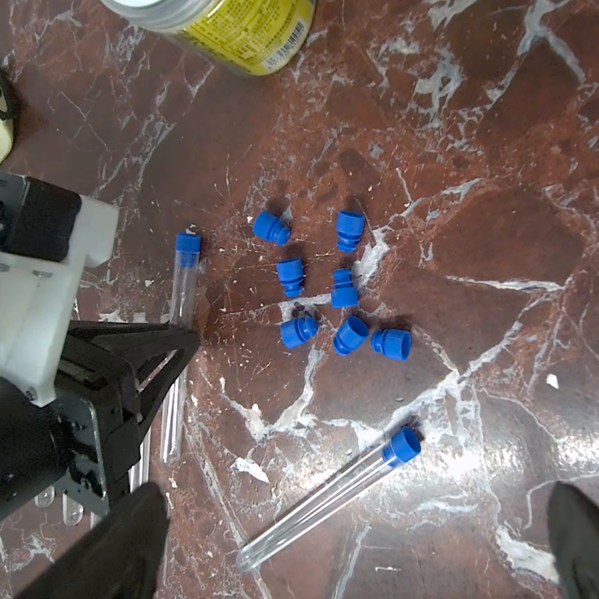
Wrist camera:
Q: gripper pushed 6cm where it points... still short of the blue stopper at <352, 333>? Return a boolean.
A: True
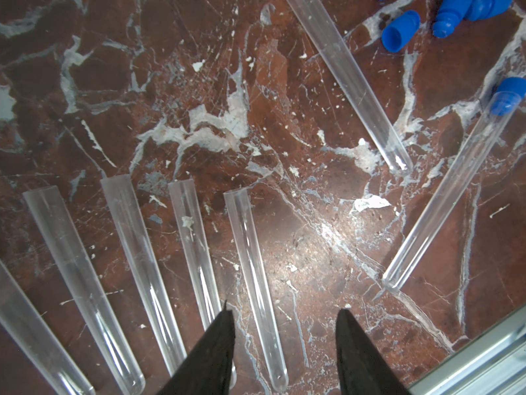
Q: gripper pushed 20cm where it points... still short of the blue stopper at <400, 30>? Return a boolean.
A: False
